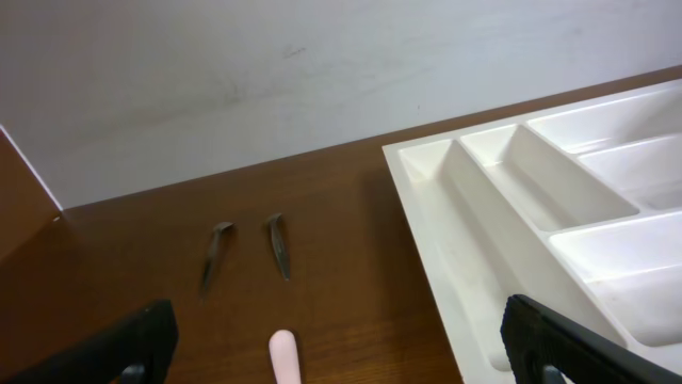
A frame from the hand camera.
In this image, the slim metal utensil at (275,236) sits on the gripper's left.
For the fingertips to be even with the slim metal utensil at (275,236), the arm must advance 290 mm.
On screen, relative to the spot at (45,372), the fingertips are higher.
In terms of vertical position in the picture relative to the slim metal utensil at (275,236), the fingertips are further down.
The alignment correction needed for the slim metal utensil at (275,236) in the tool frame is 83 mm left and 164 mm down.
